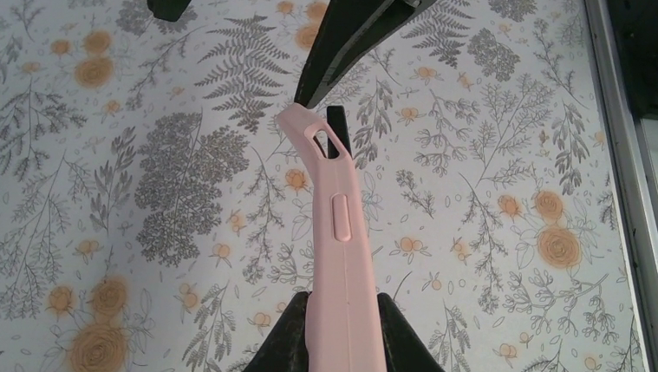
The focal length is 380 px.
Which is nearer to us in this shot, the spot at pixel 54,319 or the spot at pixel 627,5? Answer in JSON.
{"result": "spot at pixel 54,319"}
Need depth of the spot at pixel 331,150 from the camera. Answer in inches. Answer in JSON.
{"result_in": 4.9}
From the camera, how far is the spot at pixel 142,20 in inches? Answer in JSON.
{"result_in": 16.8}
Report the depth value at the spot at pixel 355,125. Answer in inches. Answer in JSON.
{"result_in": 15.0}
